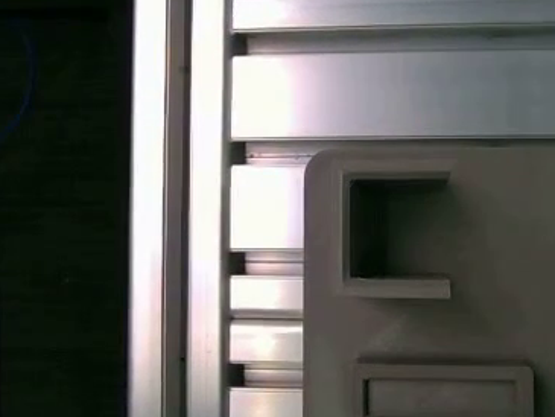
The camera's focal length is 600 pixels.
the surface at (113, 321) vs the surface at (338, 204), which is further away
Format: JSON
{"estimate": "surface at (113, 321)"}
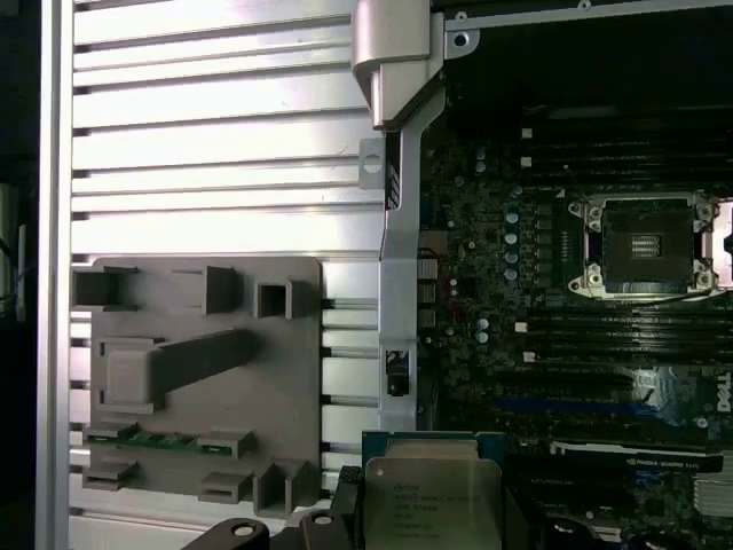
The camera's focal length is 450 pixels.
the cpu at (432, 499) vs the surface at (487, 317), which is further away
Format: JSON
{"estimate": "surface at (487, 317)"}
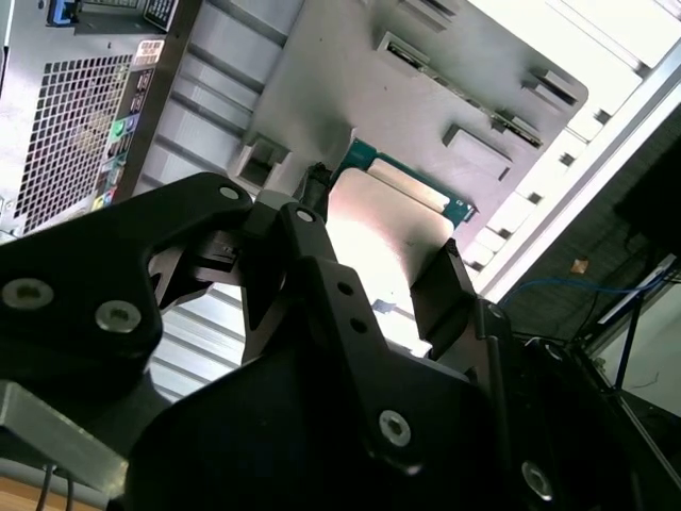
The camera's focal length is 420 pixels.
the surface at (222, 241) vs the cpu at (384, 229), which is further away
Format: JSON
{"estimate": "cpu at (384, 229)"}
